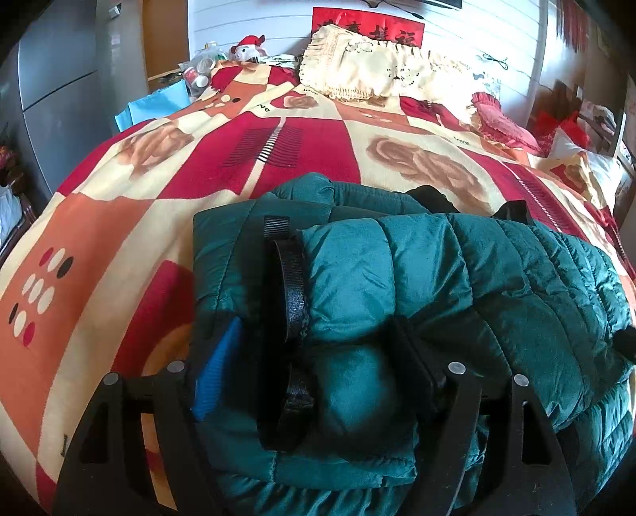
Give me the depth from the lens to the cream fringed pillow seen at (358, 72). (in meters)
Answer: 0.694 meters
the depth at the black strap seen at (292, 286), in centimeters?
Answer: 9.4 centimeters
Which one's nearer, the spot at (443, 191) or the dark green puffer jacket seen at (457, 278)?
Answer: the dark green puffer jacket seen at (457, 278)
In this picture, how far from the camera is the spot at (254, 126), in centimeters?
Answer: 41.4 centimeters
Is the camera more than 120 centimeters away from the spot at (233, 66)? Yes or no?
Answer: no
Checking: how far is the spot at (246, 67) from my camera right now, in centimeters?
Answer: 65.3 centimeters
